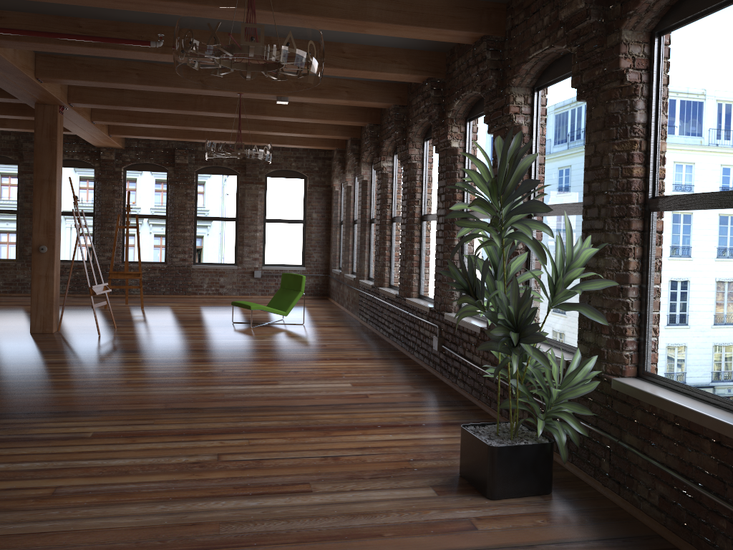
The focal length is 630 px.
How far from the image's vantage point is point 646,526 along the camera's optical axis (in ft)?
10.9

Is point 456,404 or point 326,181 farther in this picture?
point 326,181

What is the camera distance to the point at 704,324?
3219mm

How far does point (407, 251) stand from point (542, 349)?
3.96 metres

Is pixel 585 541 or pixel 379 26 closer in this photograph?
pixel 585 541

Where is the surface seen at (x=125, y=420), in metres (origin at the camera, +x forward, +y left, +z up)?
(4.83, 1.84, -1.33)

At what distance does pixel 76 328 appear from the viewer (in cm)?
908

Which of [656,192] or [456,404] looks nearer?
[656,192]

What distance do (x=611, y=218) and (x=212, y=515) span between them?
2784 mm

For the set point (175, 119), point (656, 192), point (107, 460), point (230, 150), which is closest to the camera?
point (656, 192)

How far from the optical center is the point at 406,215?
8092 mm

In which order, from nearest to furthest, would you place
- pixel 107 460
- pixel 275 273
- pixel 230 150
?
pixel 107 460
pixel 230 150
pixel 275 273

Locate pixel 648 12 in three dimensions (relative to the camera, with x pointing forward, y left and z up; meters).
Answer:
(3.54, -1.58, 1.30)

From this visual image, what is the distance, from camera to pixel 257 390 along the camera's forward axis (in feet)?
19.2

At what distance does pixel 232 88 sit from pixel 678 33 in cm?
255

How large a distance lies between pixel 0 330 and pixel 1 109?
3.45 metres

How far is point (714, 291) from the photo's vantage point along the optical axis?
3157mm

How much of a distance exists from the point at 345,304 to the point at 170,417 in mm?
7308

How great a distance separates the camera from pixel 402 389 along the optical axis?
20.0ft

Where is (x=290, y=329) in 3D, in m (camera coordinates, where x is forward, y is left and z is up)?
(9.55, 1.14, -1.27)

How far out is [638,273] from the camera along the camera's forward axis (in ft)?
12.1

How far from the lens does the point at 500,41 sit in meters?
5.18

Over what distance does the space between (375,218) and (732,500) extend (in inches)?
321
